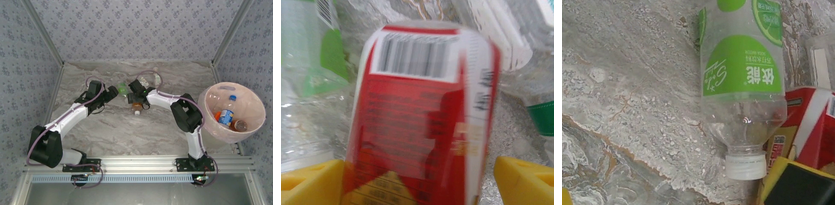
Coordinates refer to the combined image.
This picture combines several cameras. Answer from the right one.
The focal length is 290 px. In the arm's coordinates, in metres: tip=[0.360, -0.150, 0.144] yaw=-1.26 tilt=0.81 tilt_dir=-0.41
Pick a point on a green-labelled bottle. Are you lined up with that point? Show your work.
Green-labelled bottle: at (743, 79)
Spot straight below the gripper: (607, 167)
Gap right in the image ≈ 0.076 m
Gap up in the image ≈ 0.062 m
Image right, in the arm's axes = (cos(yaw), sin(yaw)) = (cos(-1.26), sin(-1.26)) = (0.306, -0.952)
Image up, in the arm's axes = (-sin(yaw), cos(yaw)) = (0.952, 0.306)
Move = gap right × image right + gap up × image up = 0.076 × (0.306, -0.952) + 0.062 × (0.952, 0.306) = (0.082, -0.053) m
New position = tip + move = (0.360, -0.150) + (0.082, -0.053) = (0.442, -0.203) m
Length of the move = √(0.082² + (-0.053)²) = 0.098 m
Lined up (within 0.02 m)? 0.098 ≥ 0.02, so no
